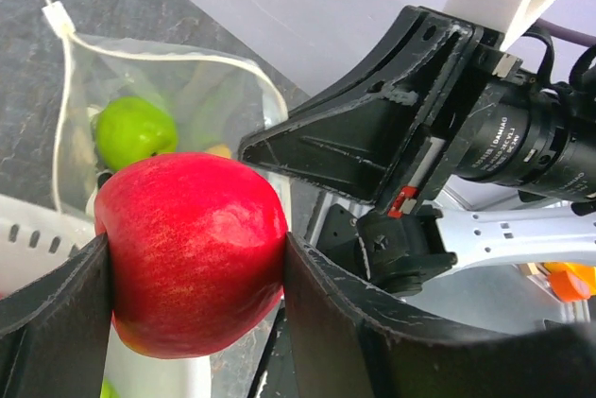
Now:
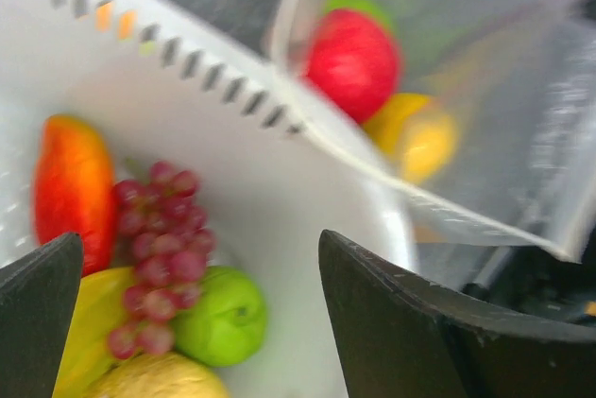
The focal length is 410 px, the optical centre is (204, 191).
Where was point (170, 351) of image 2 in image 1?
out of view
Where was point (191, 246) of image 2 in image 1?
hidden
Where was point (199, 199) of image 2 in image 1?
hidden
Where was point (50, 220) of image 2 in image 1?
out of view
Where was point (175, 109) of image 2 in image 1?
out of view
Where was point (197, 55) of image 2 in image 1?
out of view
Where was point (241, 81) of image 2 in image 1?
[18, 225]
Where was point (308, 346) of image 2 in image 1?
out of view
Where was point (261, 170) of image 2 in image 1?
hidden
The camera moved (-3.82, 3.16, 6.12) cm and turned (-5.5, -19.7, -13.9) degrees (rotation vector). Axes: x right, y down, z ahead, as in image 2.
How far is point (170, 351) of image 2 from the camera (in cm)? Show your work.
In image 1: out of view, so can't triangulate
Estimated depth ≈ 25.1 cm
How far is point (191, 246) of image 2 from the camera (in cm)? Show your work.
In image 1: hidden, so can't triangulate
Estimated depth ≈ 26.1 cm
